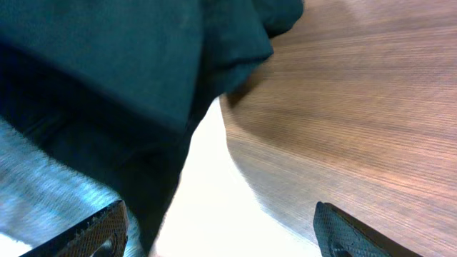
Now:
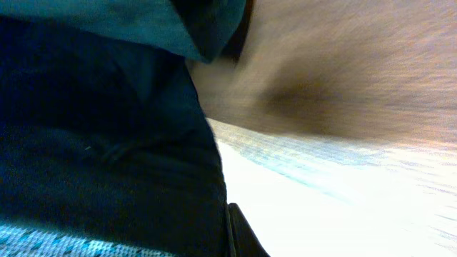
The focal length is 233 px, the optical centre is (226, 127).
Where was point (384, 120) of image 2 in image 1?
[355, 133]
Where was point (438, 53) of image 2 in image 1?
[380, 106]
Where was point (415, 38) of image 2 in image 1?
[372, 98]
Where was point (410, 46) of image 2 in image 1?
[370, 101]
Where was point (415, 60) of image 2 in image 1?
[371, 108]
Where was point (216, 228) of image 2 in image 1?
on the gripper
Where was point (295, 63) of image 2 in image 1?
[311, 100]
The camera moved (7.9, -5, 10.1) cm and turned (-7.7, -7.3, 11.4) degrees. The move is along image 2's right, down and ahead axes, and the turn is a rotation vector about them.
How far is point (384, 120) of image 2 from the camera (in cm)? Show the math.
Same point in image 1: (355, 133)
Lens distortion: small
Corrected for the turn = (355, 133) rotated by (7.7, 7.3, -11.4) degrees = (394, 69)
Parallax in y = 69 - 120 = -51 px
Pixels from centre = 69 - 127 = -58 px
Depth = (focal length · move down - pixels from centre · move ahead) / parallax = (233 · (-5) - (-58) · 10.1) / (-51) = (-1165 - (-585.8)) / (-51) = -579.2 / (-51) = 11.4 cm
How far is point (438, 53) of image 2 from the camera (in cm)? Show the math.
Same point in image 1: (380, 106)
Lens distortion: small
Corrected for the turn = (380, 106) rotated by (7.7, 7.3, -11.4) degrees = (421, 32)
Parallax in y = 32 - 53 = -21 px
Pixels from centre = 32 - 127 = -95 px
Depth = (focal length · move down - pixels from centre · move ahead) / parallax = (233 · (-5) - (-95) · 10.1) / (-21) = (-1165 - (-959.5)) / (-21) = -205.5 / (-21) = 9.8 cm
